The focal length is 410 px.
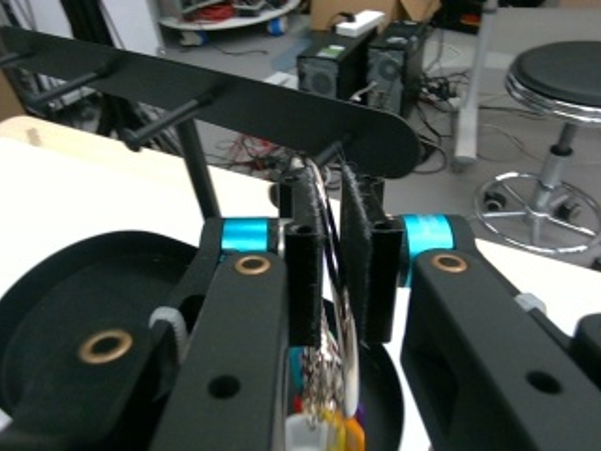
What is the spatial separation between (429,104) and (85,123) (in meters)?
1.55

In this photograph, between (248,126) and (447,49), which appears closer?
(248,126)

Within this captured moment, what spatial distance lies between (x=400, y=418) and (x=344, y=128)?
0.16 m

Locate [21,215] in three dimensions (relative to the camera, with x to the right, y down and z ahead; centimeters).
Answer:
(-28.9, -1.1, 41.5)

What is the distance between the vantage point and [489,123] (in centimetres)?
167.0

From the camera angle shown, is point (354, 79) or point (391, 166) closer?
point (391, 166)

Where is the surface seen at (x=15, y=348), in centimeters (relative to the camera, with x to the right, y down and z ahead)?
(-20.8, 9.0, 29.3)

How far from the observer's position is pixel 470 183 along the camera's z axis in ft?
4.59

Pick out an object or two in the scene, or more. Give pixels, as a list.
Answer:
- ring (337, 295)

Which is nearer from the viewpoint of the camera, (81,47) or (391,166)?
(391,166)

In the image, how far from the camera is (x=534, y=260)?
0.34 meters

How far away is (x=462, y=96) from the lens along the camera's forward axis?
176.2cm

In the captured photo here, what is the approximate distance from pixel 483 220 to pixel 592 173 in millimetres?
504

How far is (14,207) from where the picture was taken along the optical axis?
1.401ft

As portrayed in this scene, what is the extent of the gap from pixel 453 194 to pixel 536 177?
24.5 centimetres

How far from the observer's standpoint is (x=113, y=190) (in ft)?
1.43

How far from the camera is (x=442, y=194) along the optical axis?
137.0cm

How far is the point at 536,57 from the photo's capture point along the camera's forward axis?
0.87m
